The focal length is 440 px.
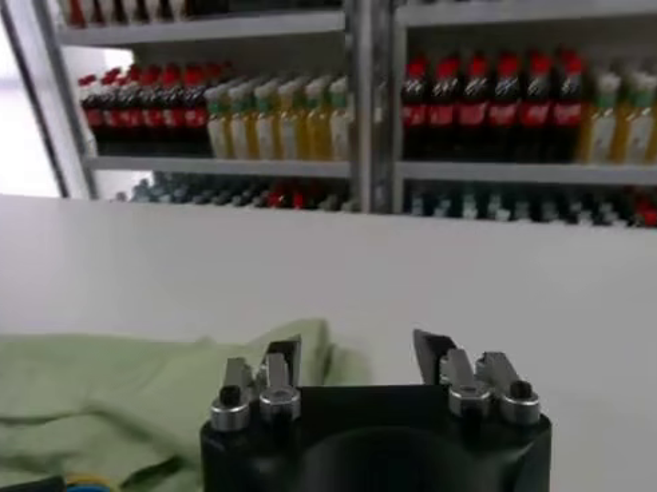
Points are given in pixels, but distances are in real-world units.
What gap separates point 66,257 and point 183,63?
3.781ft

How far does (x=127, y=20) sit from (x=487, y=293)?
128.9cm

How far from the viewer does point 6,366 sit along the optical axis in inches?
15.13

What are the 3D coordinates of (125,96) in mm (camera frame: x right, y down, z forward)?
(-591, -434, 1303)

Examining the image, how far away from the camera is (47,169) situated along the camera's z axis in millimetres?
2348

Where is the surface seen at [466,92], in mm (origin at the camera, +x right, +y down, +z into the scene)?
(331, -366, 1031)

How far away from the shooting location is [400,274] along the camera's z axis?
48.2 centimetres

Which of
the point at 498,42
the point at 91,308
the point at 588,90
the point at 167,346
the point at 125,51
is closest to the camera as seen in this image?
the point at 167,346

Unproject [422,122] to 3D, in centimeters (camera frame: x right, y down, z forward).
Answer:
(23.4, -30.7, 107.9)

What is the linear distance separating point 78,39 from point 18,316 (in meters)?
1.126

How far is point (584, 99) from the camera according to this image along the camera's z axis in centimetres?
99.5

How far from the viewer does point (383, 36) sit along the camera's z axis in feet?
3.303

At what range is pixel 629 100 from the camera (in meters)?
0.933

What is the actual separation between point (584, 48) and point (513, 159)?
1.428 feet

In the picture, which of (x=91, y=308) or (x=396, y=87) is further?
(x=396, y=87)

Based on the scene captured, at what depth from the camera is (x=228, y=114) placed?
1.255 m

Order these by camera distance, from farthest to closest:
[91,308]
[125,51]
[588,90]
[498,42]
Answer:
[125,51], [498,42], [588,90], [91,308]

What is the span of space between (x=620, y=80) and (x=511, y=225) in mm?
672

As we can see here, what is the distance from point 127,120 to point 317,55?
61.0cm

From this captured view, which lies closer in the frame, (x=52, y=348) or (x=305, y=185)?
(x=52, y=348)

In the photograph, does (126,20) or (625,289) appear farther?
(126,20)

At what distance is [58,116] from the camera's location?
7.131 feet

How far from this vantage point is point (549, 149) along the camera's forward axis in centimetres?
102.2
